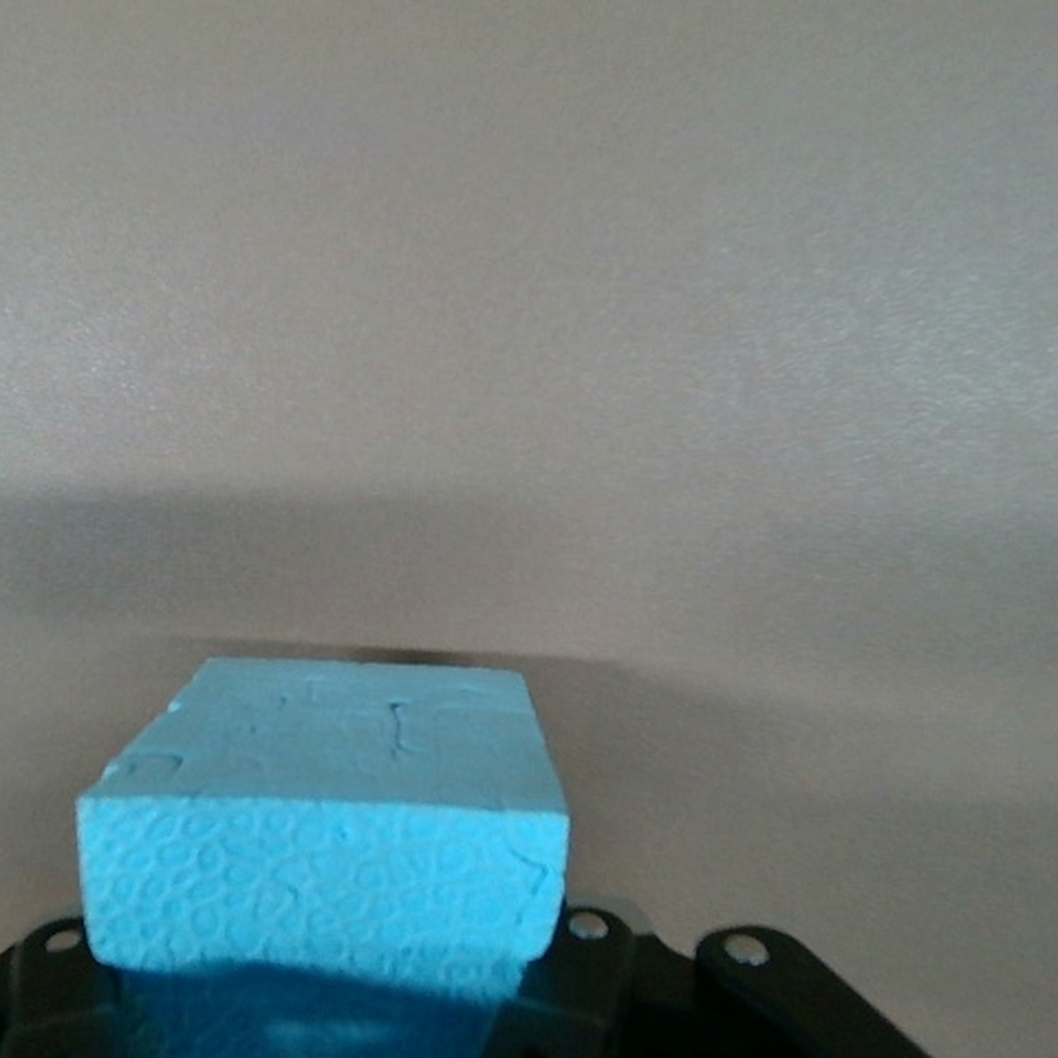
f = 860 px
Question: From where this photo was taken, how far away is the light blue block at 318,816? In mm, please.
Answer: 102 mm

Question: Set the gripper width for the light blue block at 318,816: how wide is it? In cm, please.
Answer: 5.9 cm

